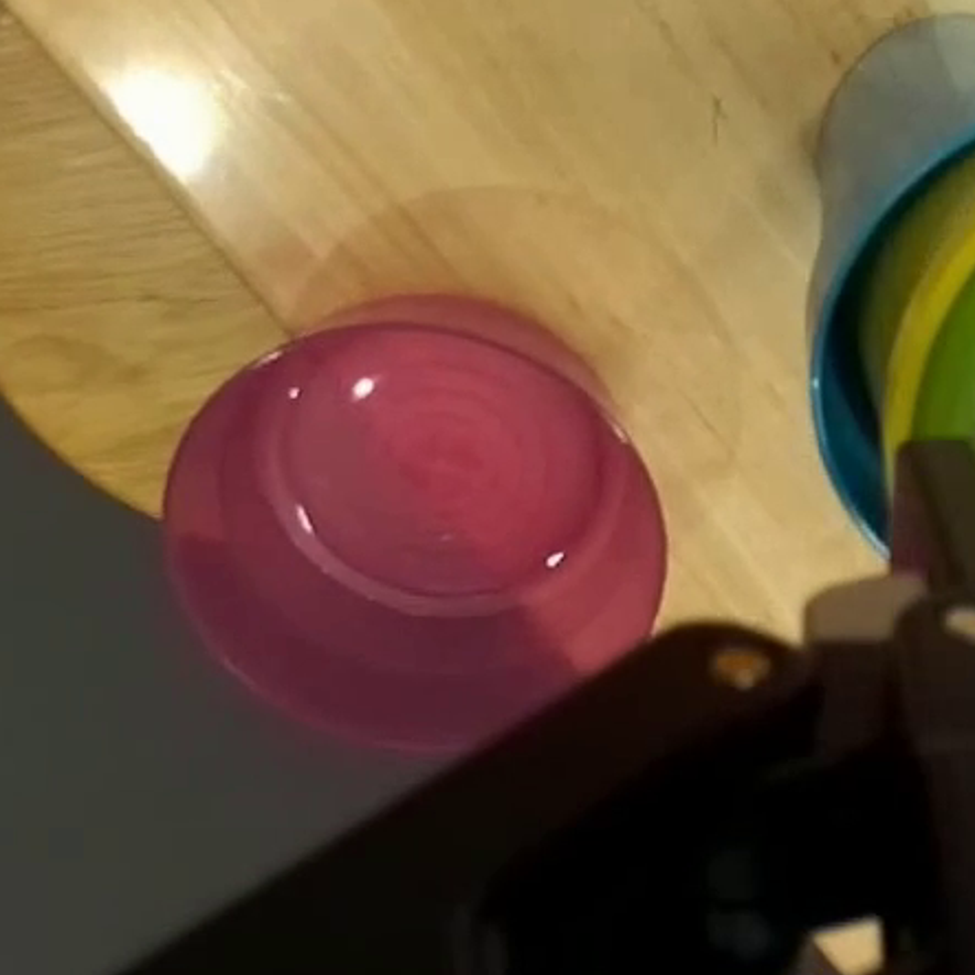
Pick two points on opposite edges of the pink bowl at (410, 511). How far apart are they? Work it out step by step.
Real size ≈ 11.3 cm
Edge pixels: (208, 641), (608, 414)
Size in the image = √((608 - 208)² + (641 - 414)²) = 460 px
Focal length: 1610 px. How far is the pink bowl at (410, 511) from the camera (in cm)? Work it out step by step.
Distance from the camera = focal length · real size / size in the image = 1610 · 11.3 / 460 = 39.5 cm
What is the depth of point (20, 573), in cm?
164.9
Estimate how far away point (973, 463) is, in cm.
16.1
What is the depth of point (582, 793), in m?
0.10
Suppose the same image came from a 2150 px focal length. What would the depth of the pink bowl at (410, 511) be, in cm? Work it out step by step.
Distance from the camera = focal length · real size / size in the image = 2150 · 11.3 / 460 = 52.8 cm
